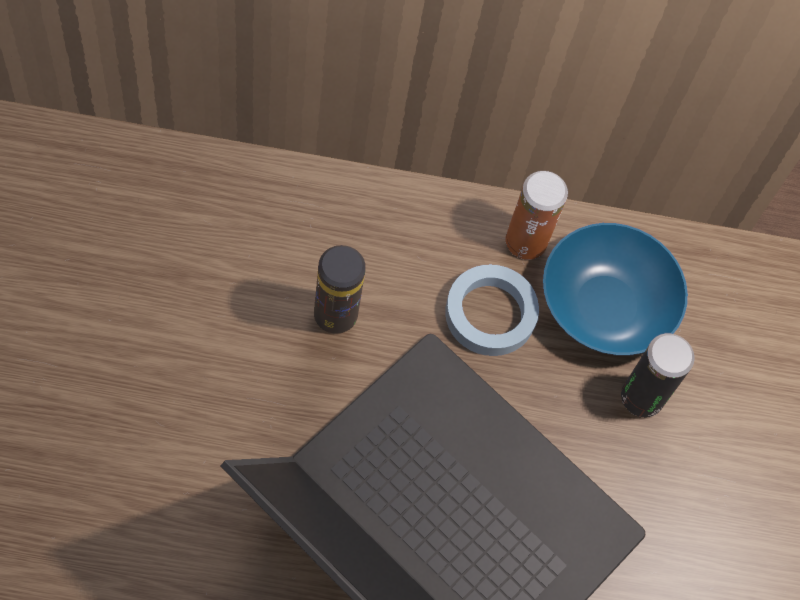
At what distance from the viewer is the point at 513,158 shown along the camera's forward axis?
2.35m

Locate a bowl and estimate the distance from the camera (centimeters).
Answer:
(614, 288), 173.9 centimeters

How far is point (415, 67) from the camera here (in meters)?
2.15

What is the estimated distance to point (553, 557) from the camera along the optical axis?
157.7 cm

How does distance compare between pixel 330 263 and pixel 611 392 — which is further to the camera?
pixel 611 392

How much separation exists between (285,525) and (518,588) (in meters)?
0.32

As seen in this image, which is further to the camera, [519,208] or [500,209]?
[500,209]

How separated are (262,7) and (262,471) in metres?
0.87

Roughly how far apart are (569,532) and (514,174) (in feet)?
3.05

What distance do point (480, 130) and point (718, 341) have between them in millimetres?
696

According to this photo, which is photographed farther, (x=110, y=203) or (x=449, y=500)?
(x=110, y=203)

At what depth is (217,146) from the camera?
1.78 m

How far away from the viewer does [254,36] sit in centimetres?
214.3

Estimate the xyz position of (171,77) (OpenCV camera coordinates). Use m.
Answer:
(-0.369, -0.359, 2.276)

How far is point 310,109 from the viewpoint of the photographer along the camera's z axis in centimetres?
230.1

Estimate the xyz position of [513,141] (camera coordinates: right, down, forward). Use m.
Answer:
(0.185, -0.258, 2.299)

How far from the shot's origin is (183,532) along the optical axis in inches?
61.48

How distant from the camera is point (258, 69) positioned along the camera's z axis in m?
2.22
